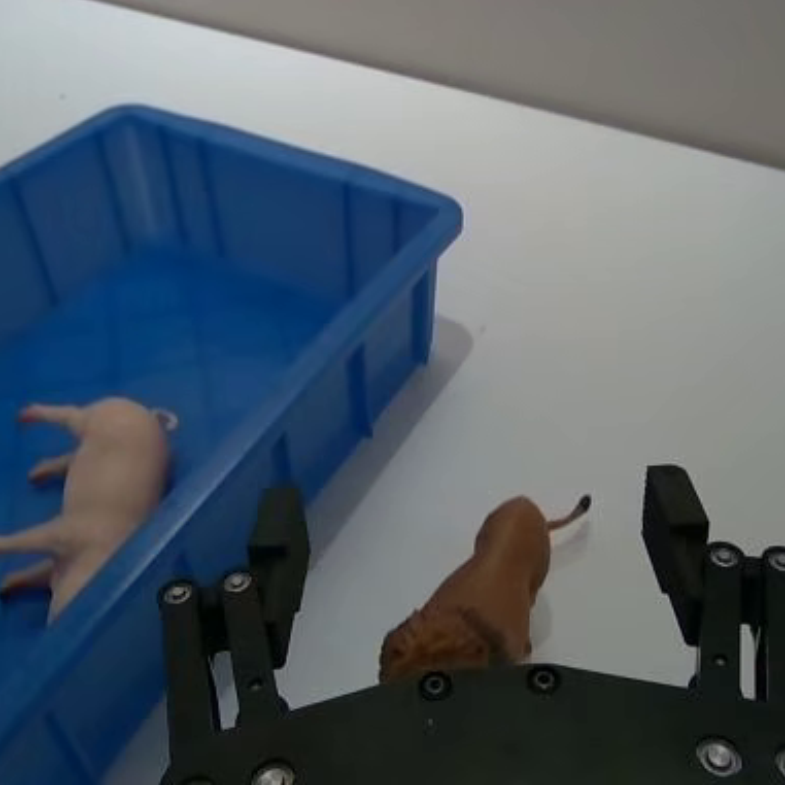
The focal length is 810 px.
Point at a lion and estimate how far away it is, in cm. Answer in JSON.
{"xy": [487, 590], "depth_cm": 21.3}
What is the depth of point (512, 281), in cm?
40.0
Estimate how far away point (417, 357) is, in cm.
34.5
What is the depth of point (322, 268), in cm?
36.6
